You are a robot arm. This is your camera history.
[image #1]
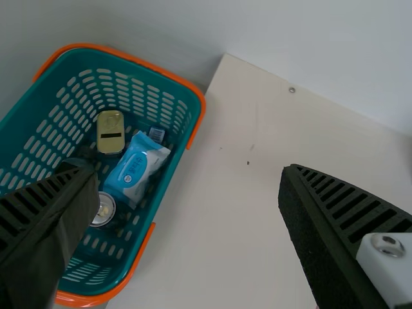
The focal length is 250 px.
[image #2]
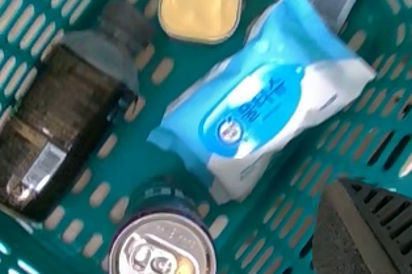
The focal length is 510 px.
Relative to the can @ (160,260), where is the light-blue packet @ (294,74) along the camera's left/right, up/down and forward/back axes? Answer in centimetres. right by 8.6, up by 10.5 and forward by 7.6
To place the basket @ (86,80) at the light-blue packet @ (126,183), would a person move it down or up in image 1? down
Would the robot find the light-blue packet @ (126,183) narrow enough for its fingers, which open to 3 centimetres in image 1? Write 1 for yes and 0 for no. 0
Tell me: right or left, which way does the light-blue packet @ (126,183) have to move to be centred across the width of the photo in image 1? right
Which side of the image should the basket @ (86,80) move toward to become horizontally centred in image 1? right
